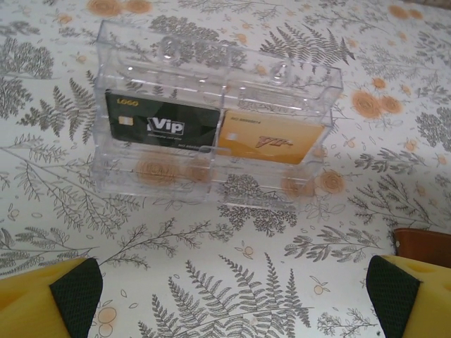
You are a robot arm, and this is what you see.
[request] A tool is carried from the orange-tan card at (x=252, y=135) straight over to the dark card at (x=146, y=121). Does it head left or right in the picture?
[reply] left
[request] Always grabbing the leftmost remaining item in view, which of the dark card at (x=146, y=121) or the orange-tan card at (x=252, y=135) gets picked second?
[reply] the orange-tan card
